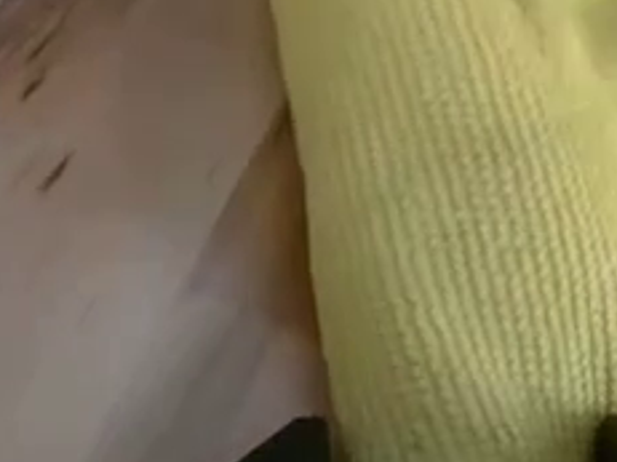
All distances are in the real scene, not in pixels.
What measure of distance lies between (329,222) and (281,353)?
0.062 ft

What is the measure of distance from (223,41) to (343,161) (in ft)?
0.111

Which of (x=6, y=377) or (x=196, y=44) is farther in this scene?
(x=196, y=44)

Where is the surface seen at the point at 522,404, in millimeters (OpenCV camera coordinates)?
(26, 21, 103)

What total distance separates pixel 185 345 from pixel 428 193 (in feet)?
0.123

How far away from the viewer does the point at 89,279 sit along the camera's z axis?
0.376 feet

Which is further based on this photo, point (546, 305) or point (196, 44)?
point (196, 44)

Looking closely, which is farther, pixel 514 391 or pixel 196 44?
pixel 196 44

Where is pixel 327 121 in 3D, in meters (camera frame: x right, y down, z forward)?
(0.003, -0.015, 0.125)

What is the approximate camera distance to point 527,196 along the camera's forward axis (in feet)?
0.370

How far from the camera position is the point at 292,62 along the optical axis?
135 millimetres

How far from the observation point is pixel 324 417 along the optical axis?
104mm

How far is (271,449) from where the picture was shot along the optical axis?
0.094 metres

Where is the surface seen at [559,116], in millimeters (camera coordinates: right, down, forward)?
(35, -16, 121)

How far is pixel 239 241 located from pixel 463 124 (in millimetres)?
35

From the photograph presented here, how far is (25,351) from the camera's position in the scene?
0.108 meters

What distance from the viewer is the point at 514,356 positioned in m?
0.105

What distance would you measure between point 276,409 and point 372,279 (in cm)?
2.1

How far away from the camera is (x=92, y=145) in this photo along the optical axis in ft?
0.411

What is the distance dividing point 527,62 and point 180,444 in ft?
0.232

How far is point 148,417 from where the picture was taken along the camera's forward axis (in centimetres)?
10.7
